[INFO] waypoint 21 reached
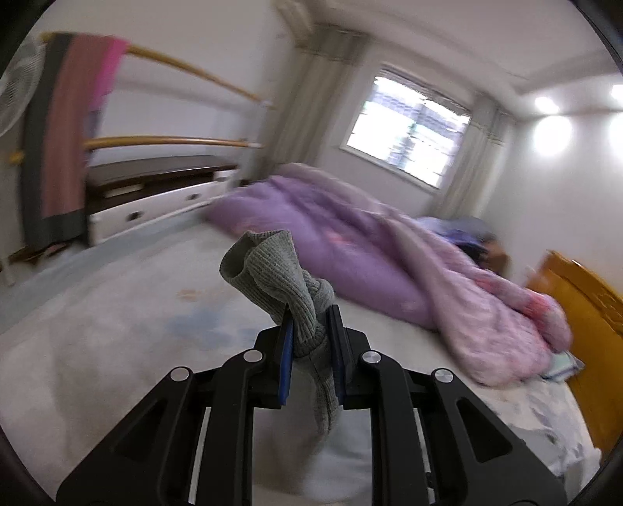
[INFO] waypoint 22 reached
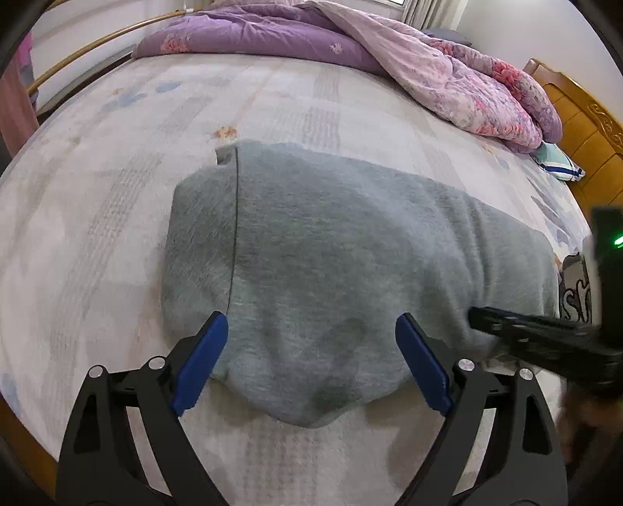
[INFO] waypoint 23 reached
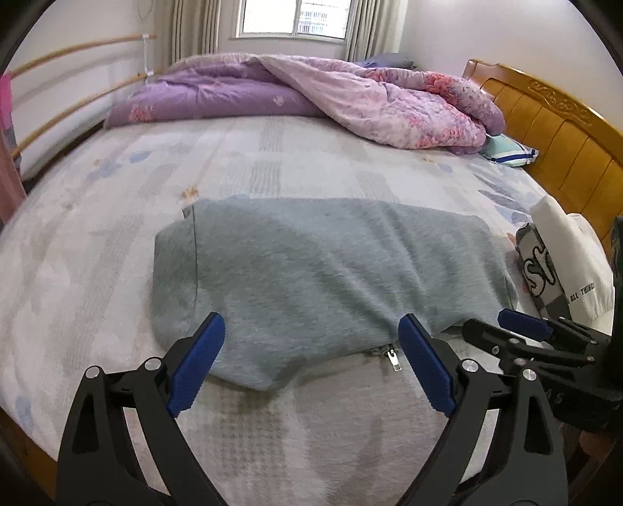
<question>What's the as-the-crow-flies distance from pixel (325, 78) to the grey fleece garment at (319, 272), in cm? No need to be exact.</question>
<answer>73cm.</answer>
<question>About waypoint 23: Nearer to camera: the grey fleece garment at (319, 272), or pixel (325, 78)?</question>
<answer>The grey fleece garment at (319, 272).</answer>
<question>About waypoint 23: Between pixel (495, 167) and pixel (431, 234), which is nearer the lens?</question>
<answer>Pixel (431, 234).</answer>
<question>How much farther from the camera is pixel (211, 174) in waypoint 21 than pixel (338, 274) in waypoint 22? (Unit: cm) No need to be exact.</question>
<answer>160cm.</answer>
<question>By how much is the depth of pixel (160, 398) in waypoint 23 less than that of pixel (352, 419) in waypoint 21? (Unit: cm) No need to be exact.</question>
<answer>28cm.</answer>
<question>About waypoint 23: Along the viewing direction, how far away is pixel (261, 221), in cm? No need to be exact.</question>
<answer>24cm.</answer>
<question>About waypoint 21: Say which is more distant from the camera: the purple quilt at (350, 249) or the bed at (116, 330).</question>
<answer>The purple quilt.</answer>
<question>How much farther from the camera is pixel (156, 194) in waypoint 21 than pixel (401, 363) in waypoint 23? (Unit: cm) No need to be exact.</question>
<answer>102cm.</answer>
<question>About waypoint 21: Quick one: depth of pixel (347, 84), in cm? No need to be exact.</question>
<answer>231cm.</answer>
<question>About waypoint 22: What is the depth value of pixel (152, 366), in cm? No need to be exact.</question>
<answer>6cm.</answer>
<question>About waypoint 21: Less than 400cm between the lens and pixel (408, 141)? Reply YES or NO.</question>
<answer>YES.</answer>
